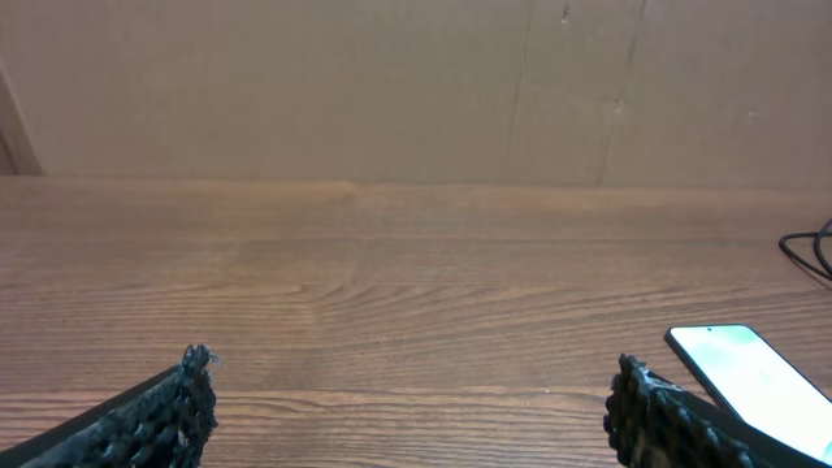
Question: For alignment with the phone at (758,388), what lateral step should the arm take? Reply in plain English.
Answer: Maybe 24.8 centimeters right.

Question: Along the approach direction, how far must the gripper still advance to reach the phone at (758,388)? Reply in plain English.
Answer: Something like 15.4 centimeters.

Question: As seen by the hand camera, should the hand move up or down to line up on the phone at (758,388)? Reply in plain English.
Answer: Go down to aim at the phone at (758,388).

